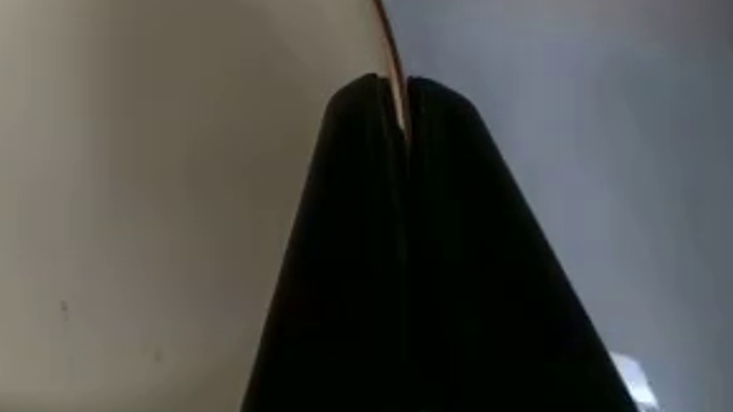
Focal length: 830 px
Q1. Tell me how far into the scene the smaller cream ceramic bowl at (13, 155) sits, measured from the camera.
A1. From the look of it, the smaller cream ceramic bowl at (13, 155) is 6.8 inches from the camera.

Q2. How far back from the lens is the surface at (137, 390)?
A2. The camera is separated from the surface at (137, 390) by 6.7 inches.

Q3. is the surface at (74, 74) further away than 10 inches from cam
(yes/no)
A3. no

Q4. From the smaller cream ceramic bowl at (13, 155), how far is the surface at (195, 1)?
A4. Measured point to point, the smaller cream ceramic bowl at (13, 155) and the surface at (195, 1) are 2.1 inches apart.

Q5. Quick one: depth of the surface at (223, 147)?
A5. The image puts the surface at (223, 147) at a depth of 6.4 inches.

Q6. Range to the surface at (236, 345)?
A6. The depth of the surface at (236, 345) is 6.5 inches.

Q7. From the camera's point of view, is the surface at (195, 1) more than 2.7 inches away? (yes/no)
A7. yes

